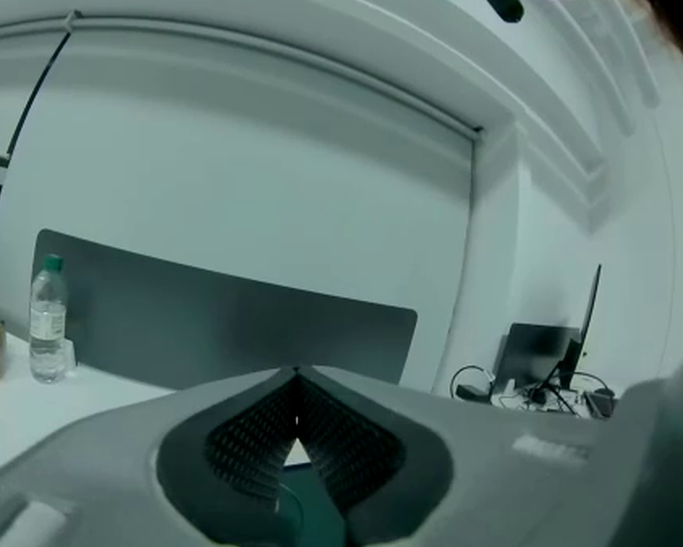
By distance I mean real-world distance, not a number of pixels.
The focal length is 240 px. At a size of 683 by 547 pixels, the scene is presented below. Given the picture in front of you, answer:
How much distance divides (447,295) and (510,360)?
0.335 m

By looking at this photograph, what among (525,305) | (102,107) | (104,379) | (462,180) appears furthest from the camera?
(462,180)

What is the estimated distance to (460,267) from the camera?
989mm

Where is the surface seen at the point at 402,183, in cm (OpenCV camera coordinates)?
(22.7, -32.2, 85.2)

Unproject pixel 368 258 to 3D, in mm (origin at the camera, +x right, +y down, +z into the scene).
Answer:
(90, -51, 824)

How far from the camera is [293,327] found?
0.456 meters

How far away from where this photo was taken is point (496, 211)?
35.09 inches

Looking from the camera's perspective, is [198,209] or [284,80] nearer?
[198,209]

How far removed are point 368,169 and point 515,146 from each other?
0.631 m

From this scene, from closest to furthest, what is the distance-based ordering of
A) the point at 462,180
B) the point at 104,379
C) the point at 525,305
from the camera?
the point at 104,379, the point at 525,305, the point at 462,180

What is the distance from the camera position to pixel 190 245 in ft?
2.005

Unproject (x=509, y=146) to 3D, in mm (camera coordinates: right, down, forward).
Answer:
(706, -496, 849)

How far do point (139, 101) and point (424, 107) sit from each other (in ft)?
3.399

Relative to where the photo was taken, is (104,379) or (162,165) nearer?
(104,379)

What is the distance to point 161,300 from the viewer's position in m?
0.359

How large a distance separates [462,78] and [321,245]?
0.804 metres

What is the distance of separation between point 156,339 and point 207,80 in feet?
2.555

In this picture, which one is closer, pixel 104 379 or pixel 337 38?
pixel 104 379

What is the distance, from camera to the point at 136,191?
20.90 inches

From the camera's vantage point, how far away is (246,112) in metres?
0.626

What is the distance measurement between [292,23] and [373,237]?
77.8 cm

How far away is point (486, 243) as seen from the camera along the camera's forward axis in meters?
0.914

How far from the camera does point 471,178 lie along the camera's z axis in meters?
0.993
